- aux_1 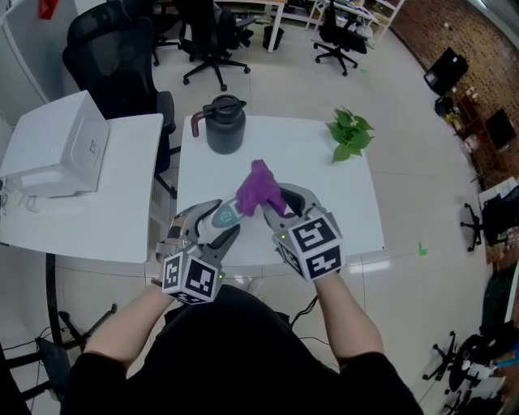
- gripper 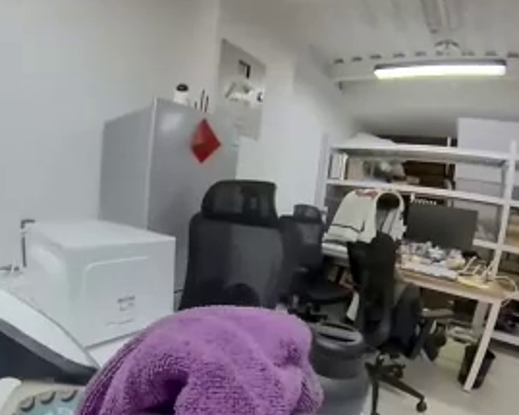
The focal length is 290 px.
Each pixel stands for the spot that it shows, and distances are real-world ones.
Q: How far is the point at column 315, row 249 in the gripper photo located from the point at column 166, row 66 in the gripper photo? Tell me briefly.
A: About 192 cm.
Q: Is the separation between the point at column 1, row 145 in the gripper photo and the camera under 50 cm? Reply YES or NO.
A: NO
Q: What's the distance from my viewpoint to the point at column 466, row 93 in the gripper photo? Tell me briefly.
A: Depth: 301 cm.
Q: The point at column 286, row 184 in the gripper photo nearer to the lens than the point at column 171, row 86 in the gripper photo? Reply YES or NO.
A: NO
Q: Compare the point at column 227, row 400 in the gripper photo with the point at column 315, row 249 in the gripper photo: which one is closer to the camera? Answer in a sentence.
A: It looks like the point at column 227, row 400 in the gripper photo is nearer.
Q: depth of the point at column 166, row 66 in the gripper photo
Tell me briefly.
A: Maybe 169 cm.
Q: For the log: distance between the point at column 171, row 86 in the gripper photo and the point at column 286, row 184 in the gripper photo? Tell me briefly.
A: The distance is about 141 cm.
